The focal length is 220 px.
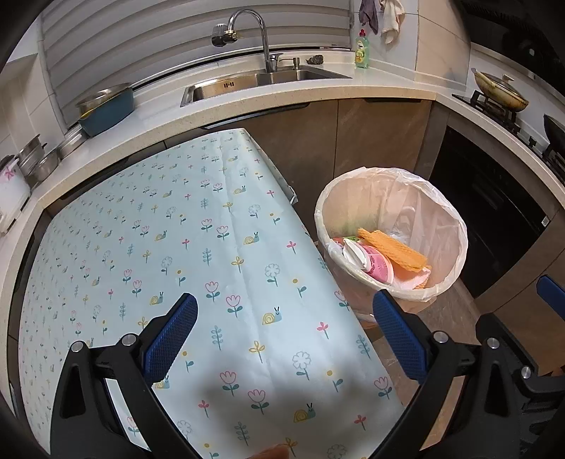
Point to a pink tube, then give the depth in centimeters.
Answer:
(378,263), 30.3 centimeters

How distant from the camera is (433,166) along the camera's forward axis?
815 millimetres

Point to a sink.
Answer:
(261, 79)

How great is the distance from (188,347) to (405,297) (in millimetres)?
238

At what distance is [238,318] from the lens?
0.641ft

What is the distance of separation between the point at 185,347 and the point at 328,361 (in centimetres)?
13.7

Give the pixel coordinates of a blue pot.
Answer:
(105,109)

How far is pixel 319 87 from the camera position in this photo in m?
0.496

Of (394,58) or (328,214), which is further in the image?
(394,58)

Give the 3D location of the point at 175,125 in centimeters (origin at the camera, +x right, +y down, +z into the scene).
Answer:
(-26.1, -25.2, 43.8)

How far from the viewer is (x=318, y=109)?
55.9 cm

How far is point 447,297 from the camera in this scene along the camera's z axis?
844 millimetres

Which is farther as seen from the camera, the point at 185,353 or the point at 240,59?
the point at 240,59

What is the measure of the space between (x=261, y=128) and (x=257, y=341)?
527 mm

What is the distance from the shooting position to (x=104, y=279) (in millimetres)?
231

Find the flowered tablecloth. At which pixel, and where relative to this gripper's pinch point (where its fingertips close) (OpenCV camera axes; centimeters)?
(159, 226), offset (-18.5, -4.0, 15.7)

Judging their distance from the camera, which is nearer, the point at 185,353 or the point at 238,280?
the point at 185,353

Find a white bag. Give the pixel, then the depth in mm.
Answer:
(455, 226), 275 mm

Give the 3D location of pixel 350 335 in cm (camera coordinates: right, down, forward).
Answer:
(6.1, 9.7, 17.5)

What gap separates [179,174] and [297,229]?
0.263 metres

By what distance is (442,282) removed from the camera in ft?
0.696

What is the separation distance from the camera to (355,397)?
0.137m
